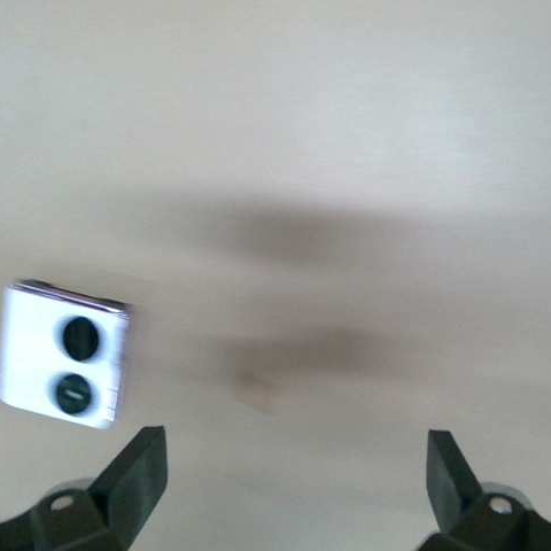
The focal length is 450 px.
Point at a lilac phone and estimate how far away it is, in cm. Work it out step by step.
Position in the image: (62, 371)
Edges: (0, 343), (120, 364)
Size in the image = sqrt((120 - 0)**2 + (364 - 343)**2) = 122 px
True size ~ 8.0 cm
Distance from the camera = focal length * true size / size in the image = 450 * 8.0 / 122 = 29.5 cm
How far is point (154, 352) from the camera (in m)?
0.303
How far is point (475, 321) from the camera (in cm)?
28.5
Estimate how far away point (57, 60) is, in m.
0.265
